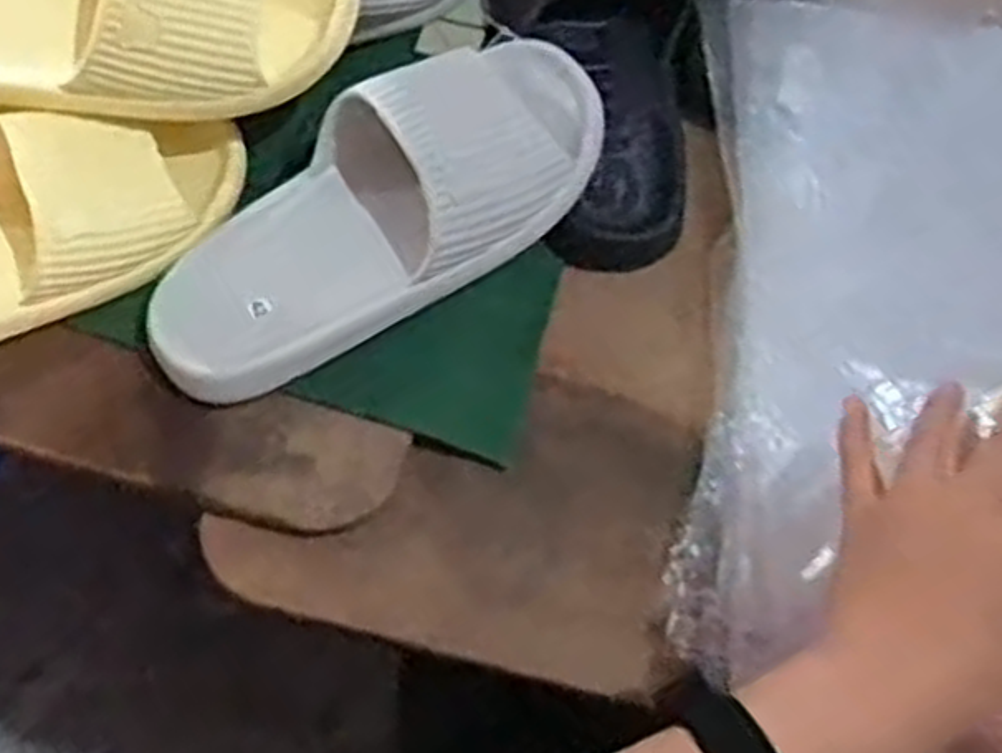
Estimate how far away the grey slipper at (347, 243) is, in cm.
62.8
